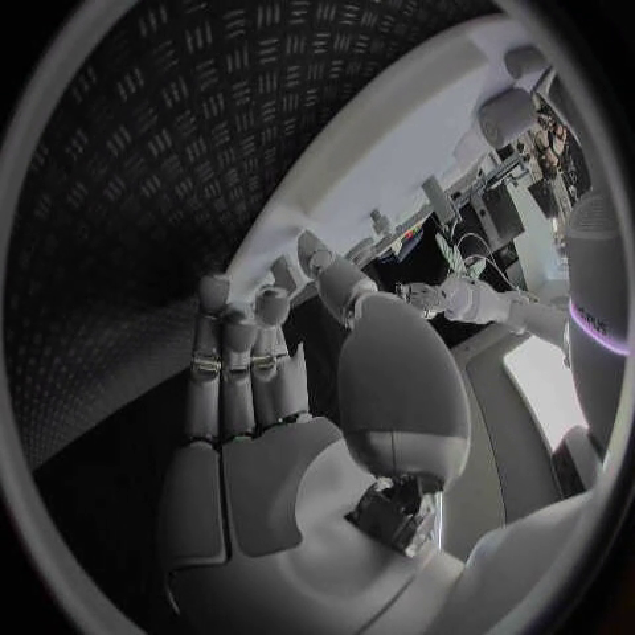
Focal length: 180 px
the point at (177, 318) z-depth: 10.2 centimetres
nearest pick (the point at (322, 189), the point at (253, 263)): the point at (322, 189)
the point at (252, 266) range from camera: 11.3 centimetres
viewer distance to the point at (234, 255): 9.8 centimetres
